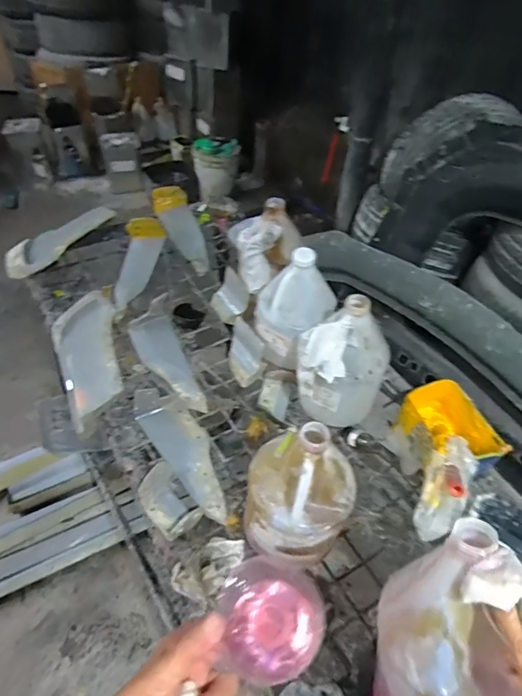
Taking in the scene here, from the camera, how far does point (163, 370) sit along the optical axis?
1029 millimetres

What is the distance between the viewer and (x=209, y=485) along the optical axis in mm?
818

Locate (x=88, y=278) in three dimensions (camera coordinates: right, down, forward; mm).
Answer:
(-484, -195, 1257)

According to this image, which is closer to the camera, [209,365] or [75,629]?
[209,365]

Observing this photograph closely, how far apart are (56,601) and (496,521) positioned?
1.292 m

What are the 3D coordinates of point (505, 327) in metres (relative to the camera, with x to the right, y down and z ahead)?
(0.752, -0.064, 1.379)

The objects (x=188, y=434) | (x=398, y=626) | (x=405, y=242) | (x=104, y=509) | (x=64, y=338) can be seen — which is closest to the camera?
(x=398, y=626)

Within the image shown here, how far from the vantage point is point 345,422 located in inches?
35.19

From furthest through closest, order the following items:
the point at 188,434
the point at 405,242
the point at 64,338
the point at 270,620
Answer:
the point at 405,242, the point at 64,338, the point at 188,434, the point at 270,620

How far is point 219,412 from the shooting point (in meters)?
0.966

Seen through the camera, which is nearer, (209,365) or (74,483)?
(209,365)

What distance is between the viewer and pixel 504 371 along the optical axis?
143.3 centimetres

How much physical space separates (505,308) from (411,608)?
1596mm

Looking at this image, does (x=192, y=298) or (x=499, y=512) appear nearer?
(x=499, y=512)

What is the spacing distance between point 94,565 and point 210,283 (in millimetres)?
975

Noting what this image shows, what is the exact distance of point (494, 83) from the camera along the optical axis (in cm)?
223.1

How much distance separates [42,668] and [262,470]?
3.725 feet

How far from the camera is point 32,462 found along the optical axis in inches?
63.29

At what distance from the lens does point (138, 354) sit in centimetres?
104.9

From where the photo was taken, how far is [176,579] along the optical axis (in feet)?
2.268

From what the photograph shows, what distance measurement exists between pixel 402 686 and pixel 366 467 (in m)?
0.482

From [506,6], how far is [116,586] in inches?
110.29

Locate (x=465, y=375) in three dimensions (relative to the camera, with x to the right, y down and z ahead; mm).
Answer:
(739, 98, 1619)
